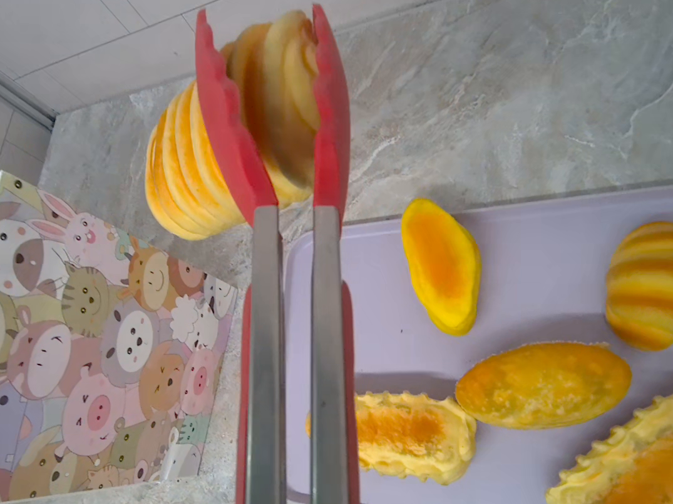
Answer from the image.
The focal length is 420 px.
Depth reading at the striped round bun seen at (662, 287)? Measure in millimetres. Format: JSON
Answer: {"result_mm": 297}
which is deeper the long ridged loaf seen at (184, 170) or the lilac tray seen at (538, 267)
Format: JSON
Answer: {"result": "lilac tray"}
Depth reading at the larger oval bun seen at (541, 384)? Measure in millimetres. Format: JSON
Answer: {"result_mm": 307}
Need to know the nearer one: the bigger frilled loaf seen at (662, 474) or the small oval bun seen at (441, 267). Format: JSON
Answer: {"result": "bigger frilled loaf"}
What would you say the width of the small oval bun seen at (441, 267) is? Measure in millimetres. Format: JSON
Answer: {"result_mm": 60}
